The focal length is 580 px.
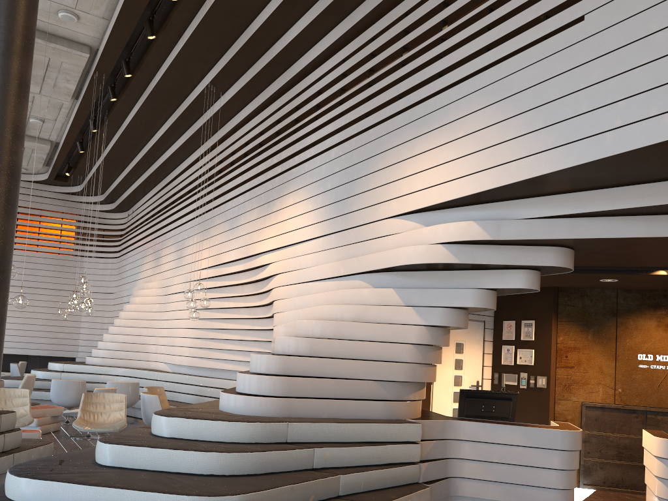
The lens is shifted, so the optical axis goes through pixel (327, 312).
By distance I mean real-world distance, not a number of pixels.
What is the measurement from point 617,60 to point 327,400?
3.35m

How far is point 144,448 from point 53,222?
1513 centimetres

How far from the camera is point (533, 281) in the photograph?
513cm

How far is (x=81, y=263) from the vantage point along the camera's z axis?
1729 cm

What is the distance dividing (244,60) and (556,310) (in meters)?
5.54

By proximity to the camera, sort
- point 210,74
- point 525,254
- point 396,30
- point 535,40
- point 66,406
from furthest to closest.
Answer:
point 66,406 → point 210,74 → point 396,30 → point 525,254 → point 535,40

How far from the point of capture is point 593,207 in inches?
176

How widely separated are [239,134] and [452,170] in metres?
5.68

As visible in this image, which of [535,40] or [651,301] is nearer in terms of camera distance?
[535,40]

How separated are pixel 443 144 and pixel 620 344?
12.7ft

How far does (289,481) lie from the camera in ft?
13.5

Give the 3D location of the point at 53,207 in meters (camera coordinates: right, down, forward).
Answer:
(-8.18, -3.13, 17.16)

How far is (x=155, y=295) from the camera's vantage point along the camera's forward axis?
1285cm

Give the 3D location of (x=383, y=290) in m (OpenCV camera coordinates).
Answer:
(0.55, -0.22, 5.67)

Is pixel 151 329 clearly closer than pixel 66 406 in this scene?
No

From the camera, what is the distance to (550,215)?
184 inches

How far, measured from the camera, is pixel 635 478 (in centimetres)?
710

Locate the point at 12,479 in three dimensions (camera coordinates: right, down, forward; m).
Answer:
(-2.09, 1.11, 3.82)

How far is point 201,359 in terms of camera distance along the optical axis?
10749 millimetres

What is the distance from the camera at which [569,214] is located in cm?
460

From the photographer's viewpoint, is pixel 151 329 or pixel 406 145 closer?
pixel 406 145

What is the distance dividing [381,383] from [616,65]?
3.10 meters

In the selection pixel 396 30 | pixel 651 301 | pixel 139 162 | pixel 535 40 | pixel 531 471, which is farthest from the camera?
pixel 139 162
